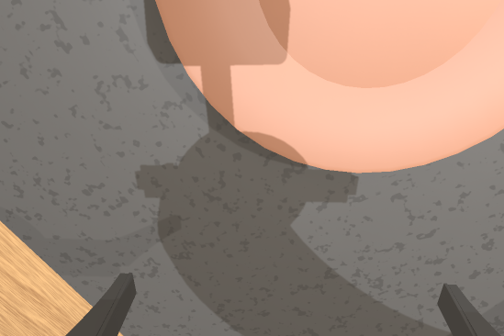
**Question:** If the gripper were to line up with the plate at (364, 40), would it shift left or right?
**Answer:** right

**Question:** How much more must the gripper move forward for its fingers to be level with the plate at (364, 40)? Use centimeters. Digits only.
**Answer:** 12.2

